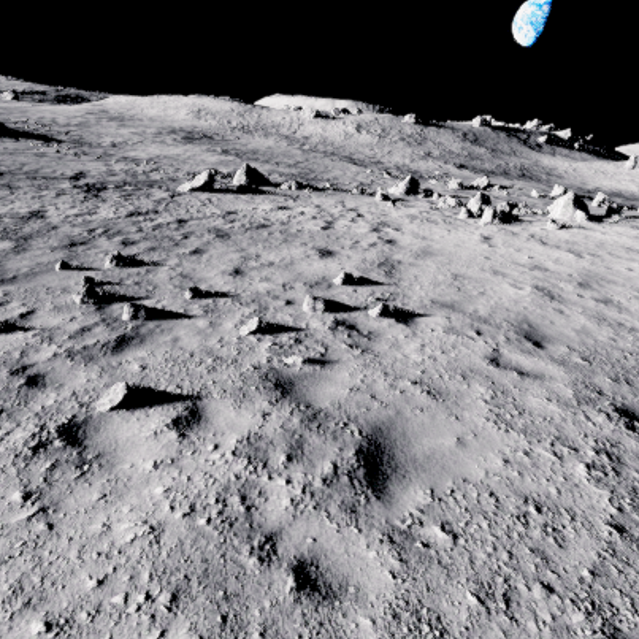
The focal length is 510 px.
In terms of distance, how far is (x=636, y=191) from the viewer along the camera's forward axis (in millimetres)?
66045

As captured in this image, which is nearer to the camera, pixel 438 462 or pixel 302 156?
pixel 438 462

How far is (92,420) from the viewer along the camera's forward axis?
5267 mm

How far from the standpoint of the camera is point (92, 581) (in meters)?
3.50

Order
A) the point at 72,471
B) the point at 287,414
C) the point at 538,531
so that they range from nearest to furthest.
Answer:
1. the point at 538,531
2. the point at 72,471
3. the point at 287,414

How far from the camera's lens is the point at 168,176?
3174 cm

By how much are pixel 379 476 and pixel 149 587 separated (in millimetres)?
1946

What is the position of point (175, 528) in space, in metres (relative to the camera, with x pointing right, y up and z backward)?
(-1.03, -1.50, -3.92)

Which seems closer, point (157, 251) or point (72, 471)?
point (72, 471)

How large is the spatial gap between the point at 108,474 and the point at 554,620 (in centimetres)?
350

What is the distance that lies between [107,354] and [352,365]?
124 inches

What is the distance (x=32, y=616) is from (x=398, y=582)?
7.30 feet

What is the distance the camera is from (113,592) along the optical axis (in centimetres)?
342

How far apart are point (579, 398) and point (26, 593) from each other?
5496 mm

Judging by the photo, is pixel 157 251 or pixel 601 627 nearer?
pixel 601 627

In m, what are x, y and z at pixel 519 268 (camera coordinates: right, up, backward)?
(4.76, 1.23, -11.66)

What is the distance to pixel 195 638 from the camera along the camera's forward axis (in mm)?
3142

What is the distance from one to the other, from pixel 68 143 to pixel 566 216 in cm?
4694

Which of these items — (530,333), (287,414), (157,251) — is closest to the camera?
(287,414)

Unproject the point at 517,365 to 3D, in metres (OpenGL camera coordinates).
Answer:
(2.66, -0.59, -6.67)

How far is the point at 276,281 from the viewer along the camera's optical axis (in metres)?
10.2

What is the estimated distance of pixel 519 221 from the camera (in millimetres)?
19214

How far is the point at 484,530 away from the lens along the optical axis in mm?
3954
